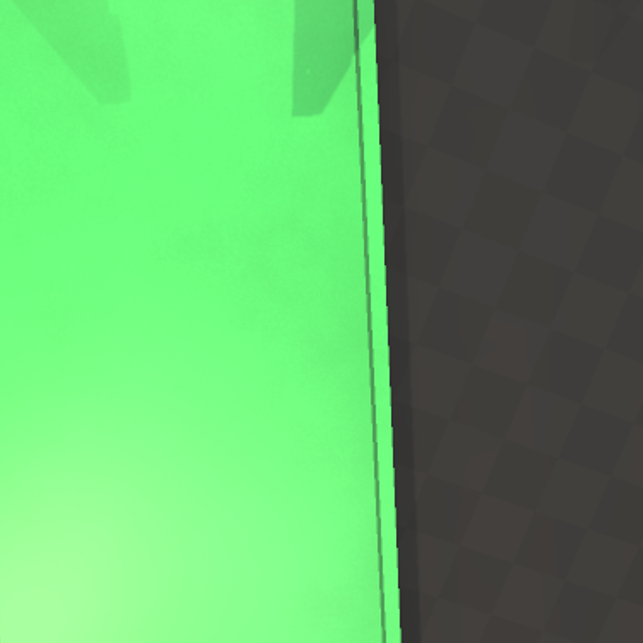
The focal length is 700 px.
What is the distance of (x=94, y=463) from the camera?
19.3 centimetres

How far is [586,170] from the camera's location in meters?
0.19

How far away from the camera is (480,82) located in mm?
181

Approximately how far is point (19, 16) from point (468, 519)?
0.18 m

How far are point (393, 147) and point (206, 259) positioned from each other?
5.7 cm

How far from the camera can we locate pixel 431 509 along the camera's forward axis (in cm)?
20.4

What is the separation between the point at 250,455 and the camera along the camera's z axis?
0.20 m

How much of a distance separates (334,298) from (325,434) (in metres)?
0.04

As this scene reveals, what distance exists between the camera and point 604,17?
0.587ft

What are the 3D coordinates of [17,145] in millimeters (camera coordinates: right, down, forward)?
(-76, -44, 176)

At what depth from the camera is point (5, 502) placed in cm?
19.4

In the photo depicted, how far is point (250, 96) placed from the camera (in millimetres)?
176

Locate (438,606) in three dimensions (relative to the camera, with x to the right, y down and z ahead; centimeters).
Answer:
(3.4, 8.3, 21.0)

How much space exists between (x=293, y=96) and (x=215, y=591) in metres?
0.14
